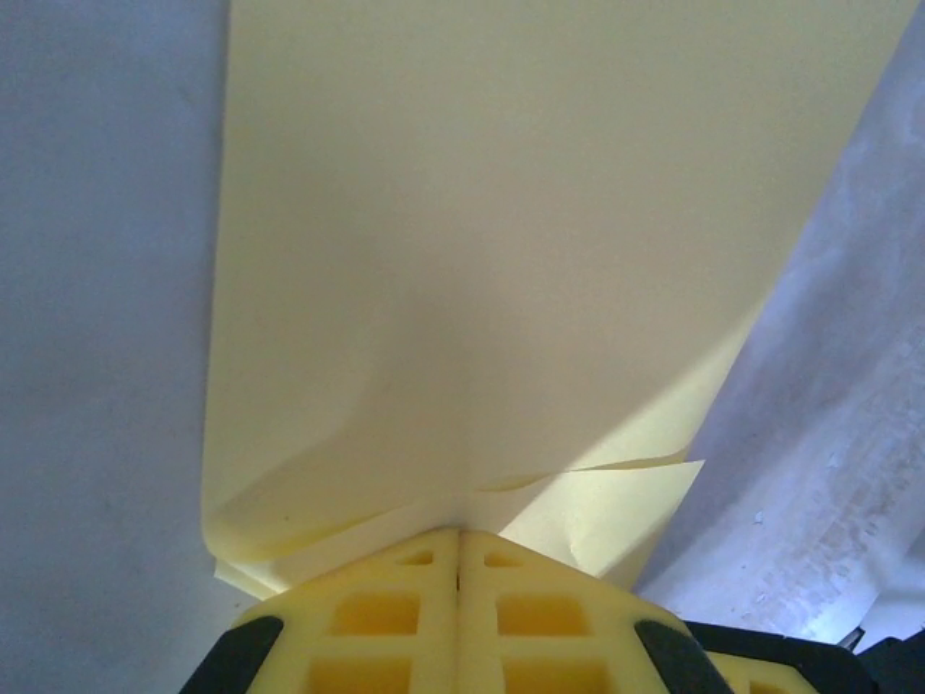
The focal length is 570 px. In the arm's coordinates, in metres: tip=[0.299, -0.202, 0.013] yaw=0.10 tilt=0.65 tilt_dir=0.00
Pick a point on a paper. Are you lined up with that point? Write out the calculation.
Paper: pixel (512, 220)
Where the gripper would land if lowered vertically: (452, 553)
Offset right in the picture ~ 0.009 m
Offset up in the picture ~ 0.055 m
Picture right, in the arm's axes = (cos(yaw), sin(yaw)) = (cos(0.10), sin(0.10)) = (0.995, 0.100)
Picture up, in the arm's axes = (-sin(yaw), cos(yaw)) = (-0.100, 0.995)
Move = offset right * picture right + offset up * picture up = 0.009 * (0.995, 0.100) + 0.055 * (-0.100, 0.995) = (0.003, 0.056) m
Goal = tip + move = (0.299, -0.202) + (0.003, 0.056) = (0.302, -0.146) m
Length of the move = sqrt(0.003**2 + 0.056**2) = 0.056 m
Lined up (within 0.02 m)? 0.056 >= 0.02, so no
